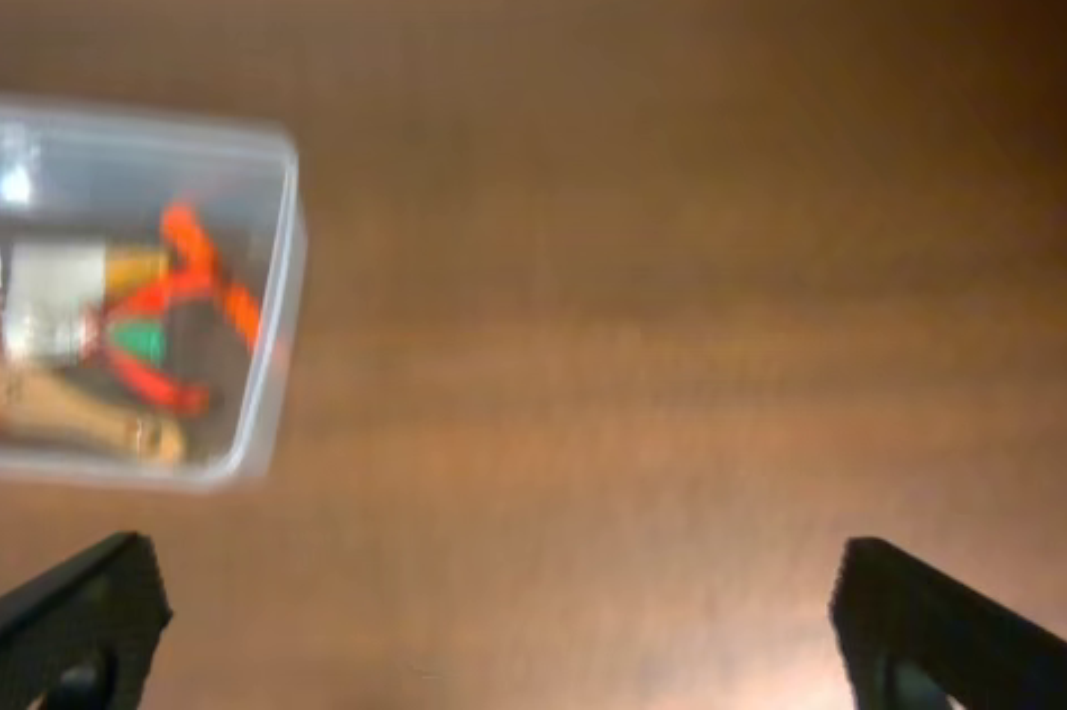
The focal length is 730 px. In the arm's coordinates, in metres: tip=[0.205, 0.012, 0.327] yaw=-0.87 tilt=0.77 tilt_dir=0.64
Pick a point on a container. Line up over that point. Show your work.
Container: at (34, 248)
Spot straight below the gripper: (454, 565)
Offset right in the image ≈ -0.252 m
Offset up in the image ≈ 0.172 m
Image right, in the arm's axes = (cos(yaw), sin(yaw)) = (cos(-0.87), sin(-0.87)) = (0.645, -0.764)
Image up, in the arm's axes = (-sin(yaw), cos(yaw)) = (0.764, 0.645)
Move = offset right × image right + offset up × image up = -0.252 × (0.645, -0.764) + 0.172 × (0.764, 0.645) = (-0.031, 0.303) m
New position = tip + move = (0.205, 0.012) + (-0.031, 0.303) = (0.174, 0.315) m
Length of the move = √((-0.031)² + 0.303²) = 0.305 m
Lined up before moving (within 0.02 m)? 0.305 ≥ 0.02, so no
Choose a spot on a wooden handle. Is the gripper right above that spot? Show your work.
Wooden handle: at (19, 394)
Spot straight below the gripper: (454, 565)
Offset right in the image ≈ -0.254 m
Offset up in the image ≈ 0.088 m
Image right, in the arm's axes = (cos(yaw), sin(yaw)) = (cos(-0.87), sin(-0.87)) = (0.645, -0.764)
Image up, in the arm's axes = (-sin(yaw), cos(yaw)) = (0.764, 0.645)
Move = offset right × image right + offset up × image up = -0.254 × (0.645, -0.764) + 0.088 × (0.764, 0.645) = (-0.097, 0.251) m
New position = tip + move = (0.205, 0.012) + (-0.097, 0.251) = (0.108, 0.263) m
Length of the move = √((-0.097)² + 0.251²) = 0.269 m
Lined up (within 0.02 m)? 0.269 ≥ 0.02, so no
